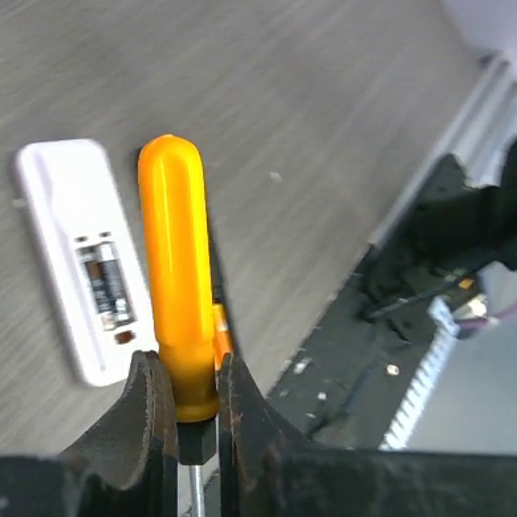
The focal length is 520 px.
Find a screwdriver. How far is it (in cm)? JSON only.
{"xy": [170, 159], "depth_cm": 12.1}
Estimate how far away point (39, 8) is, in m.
0.297
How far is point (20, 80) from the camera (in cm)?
28.4
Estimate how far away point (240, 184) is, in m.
0.360
